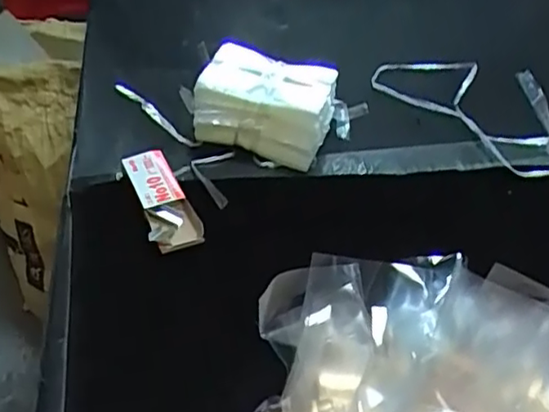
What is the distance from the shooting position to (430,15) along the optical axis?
2.365ft

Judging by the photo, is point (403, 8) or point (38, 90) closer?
point (403, 8)

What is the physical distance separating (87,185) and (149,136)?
7.5 centimetres

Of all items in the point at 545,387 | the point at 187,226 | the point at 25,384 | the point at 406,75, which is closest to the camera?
the point at 545,387

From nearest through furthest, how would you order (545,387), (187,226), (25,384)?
(545,387)
(187,226)
(25,384)

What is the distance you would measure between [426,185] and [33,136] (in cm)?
60.3

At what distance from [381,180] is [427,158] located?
1.66 inches

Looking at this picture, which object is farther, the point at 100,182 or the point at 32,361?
the point at 32,361

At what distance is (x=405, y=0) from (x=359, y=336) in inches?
19.70

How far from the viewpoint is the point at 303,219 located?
46.1 cm

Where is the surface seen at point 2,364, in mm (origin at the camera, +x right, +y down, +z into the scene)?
(-492, 287, 1110)

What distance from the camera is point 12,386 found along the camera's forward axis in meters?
1.071

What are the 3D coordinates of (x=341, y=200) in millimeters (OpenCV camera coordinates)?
(50, -4, 458)

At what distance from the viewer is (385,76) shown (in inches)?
22.42

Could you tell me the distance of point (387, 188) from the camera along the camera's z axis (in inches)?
18.34

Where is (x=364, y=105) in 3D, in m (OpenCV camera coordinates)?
(0.071, -0.079, 0.487)

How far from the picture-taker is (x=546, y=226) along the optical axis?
502mm

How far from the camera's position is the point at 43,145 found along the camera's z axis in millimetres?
873

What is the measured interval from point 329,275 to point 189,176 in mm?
167

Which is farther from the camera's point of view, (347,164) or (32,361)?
(32,361)

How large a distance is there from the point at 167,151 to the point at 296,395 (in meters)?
0.238

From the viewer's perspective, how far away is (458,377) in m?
0.312

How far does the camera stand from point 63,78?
0.890 m
